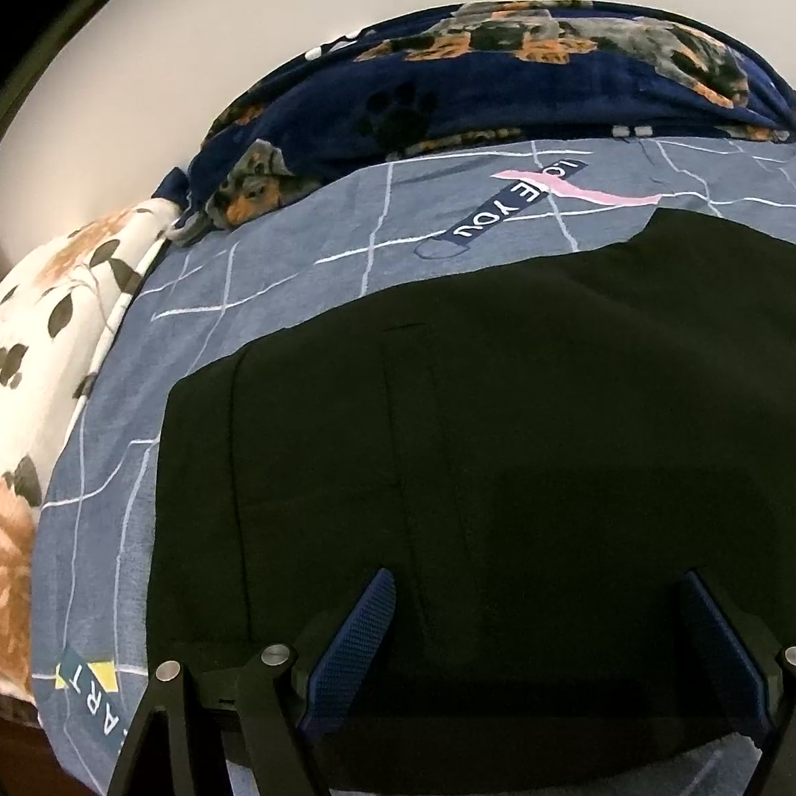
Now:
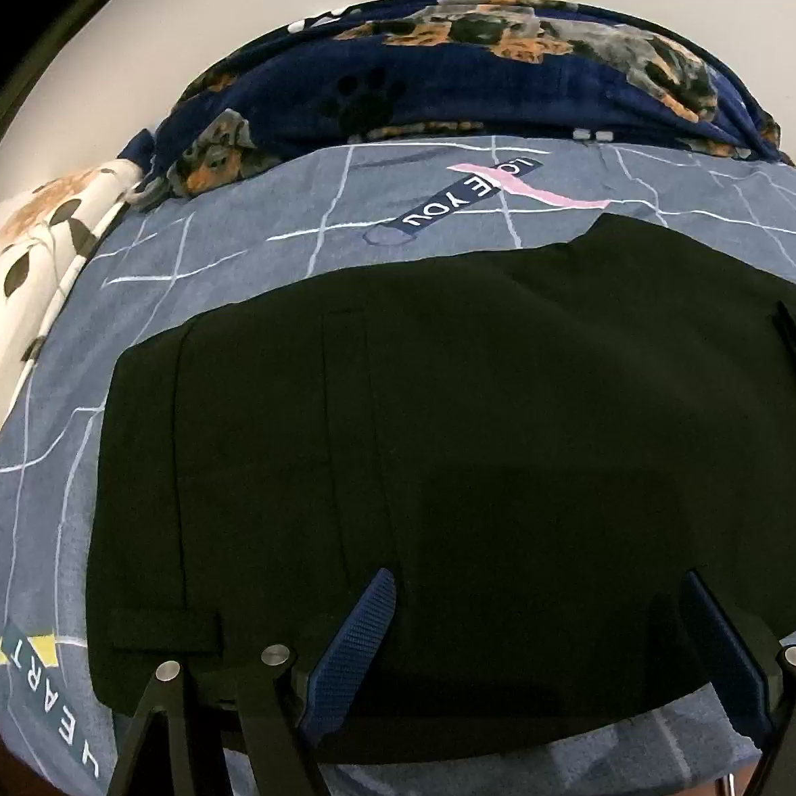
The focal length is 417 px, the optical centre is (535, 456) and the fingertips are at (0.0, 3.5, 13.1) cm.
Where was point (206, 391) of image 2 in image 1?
[265, 417]
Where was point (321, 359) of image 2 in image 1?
[385, 377]
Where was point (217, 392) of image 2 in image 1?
[277, 418]
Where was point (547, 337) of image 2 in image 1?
[622, 340]
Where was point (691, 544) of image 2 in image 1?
[784, 551]
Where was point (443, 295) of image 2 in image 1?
[507, 304]
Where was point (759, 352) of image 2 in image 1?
out of view
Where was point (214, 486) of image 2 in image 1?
[279, 515]
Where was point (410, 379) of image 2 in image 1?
[482, 392]
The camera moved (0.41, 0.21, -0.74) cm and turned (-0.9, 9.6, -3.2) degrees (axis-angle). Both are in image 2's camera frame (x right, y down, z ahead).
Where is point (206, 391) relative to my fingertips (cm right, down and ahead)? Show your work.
Match in image 1: (265, 417)
Lens distortion: too large to triangulate
Depth ≈ 12.3 cm
Right of the camera ≈ -12.8 cm
Down from the camera ≈ -2.5 cm
From the fingertips = (right, down, depth) − fingertips = (-12.8, -2.5, 12.3) − (0.0, 3.5, 13.1) = (-12.8, -6.0, -0.8) cm
Between the fingers? no
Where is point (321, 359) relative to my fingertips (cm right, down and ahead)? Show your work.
Match in image 1: (385, 377)
Lens distortion: too large to triangulate
Depth ≈ 13.6 cm
Right of the camera ≈ -7.9 cm
Down from the camera ≈ -3.6 cm
From the fingertips = (right, down, depth) − fingertips = (-7.9, -3.6, 13.6) − (0.0, 3.5, 13.1) = (-7.9, -7.1, 0.5) cm
Between the fingers? no
